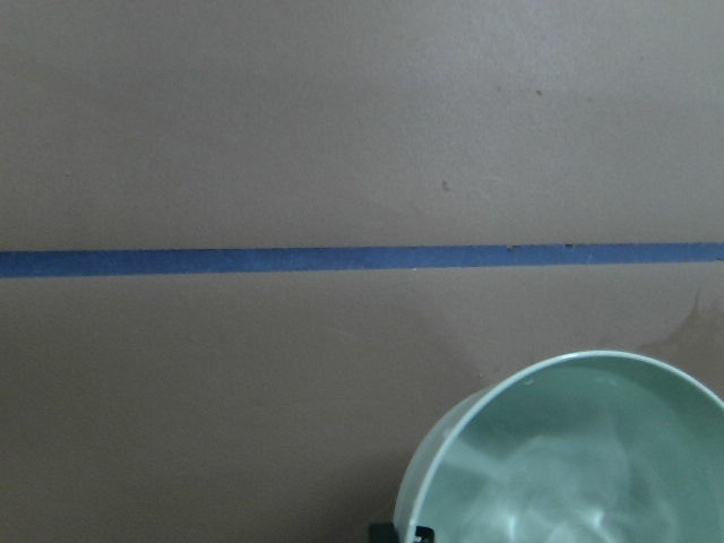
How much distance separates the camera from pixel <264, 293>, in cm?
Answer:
21.2
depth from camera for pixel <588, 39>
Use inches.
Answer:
10.5
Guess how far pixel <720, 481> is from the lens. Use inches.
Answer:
7.7
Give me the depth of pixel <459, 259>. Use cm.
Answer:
23.4
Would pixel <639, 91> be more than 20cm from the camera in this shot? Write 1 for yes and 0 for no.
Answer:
1
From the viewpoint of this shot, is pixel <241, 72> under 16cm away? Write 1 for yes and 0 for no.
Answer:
0
